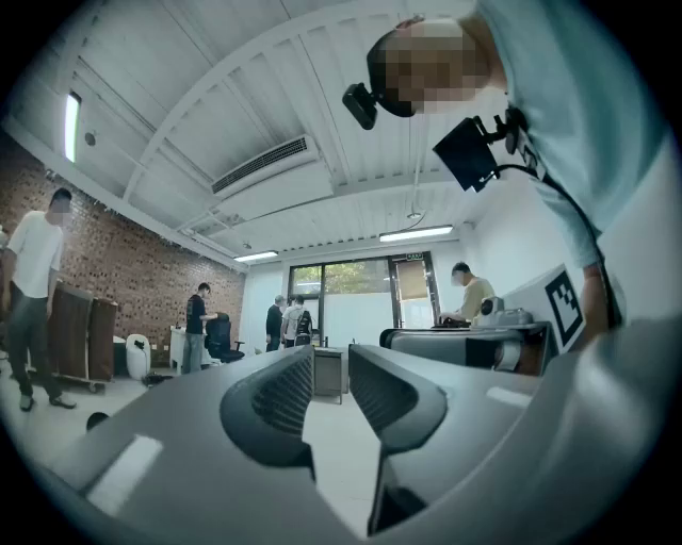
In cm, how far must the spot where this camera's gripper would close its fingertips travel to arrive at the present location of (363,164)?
215.9

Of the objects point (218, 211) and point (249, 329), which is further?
point (249, 329)

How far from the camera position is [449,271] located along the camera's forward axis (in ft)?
9.785

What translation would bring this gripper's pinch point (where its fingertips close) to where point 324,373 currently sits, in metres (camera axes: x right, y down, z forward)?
(-0.196, 1.431, 1.950)

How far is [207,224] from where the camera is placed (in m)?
2.782

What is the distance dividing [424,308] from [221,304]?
192.10 inches

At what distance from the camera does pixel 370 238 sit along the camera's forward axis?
3.508 m

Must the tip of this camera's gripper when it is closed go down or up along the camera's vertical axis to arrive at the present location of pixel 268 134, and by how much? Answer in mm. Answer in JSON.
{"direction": "up", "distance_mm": 1519}

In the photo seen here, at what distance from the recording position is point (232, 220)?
8.836 ft

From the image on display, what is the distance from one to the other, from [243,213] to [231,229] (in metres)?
0.971

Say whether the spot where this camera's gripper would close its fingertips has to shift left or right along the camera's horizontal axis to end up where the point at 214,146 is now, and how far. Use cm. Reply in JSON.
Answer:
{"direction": "left", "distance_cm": 147.6}

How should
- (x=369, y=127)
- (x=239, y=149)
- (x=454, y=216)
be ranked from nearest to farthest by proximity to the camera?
(x=369, y=127) → (x=239, y=149) → (x=454, y=216)

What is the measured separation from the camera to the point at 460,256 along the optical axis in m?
2.958

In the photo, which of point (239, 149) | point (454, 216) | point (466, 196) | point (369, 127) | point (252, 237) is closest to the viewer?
point (369, 127)

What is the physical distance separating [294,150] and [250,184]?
2.446 ft

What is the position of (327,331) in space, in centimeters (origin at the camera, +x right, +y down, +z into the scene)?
(-23.1, 144.4, 358.1)

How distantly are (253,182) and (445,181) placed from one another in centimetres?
237.1

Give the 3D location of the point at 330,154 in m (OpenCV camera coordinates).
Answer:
(-0.078, -1.338, 1.637)

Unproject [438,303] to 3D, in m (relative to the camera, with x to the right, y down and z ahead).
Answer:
(2.082, 0.712, 2.967)

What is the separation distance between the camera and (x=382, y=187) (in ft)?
6.253

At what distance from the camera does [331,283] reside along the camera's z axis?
12.874 ft

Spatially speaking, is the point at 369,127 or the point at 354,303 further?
the point at 354,303

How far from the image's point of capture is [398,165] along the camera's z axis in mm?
1744

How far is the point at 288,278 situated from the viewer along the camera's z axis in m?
4.144

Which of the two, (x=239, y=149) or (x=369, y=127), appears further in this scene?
(x=239, y=149)

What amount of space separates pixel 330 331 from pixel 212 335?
2.438 m

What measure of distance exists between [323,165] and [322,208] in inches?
44.34
